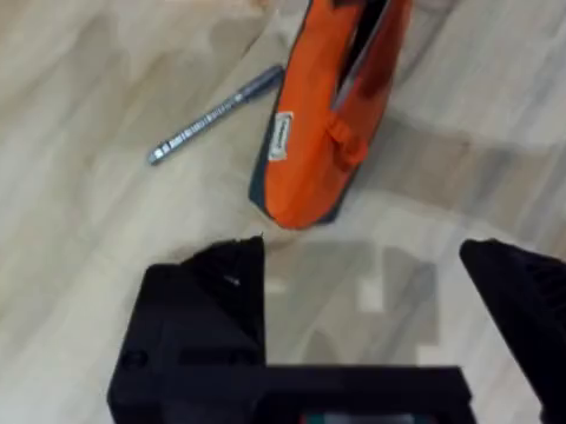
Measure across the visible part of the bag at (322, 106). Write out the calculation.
Physical size ≈ 7.9 cm
Edges: (278, 93), (379, 123)
Apparent size = sqrt((379 - 278)^2 + (123 - 93)^2) = 105 px
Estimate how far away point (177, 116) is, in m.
0.377
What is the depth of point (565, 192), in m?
0.367
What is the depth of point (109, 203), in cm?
36.4
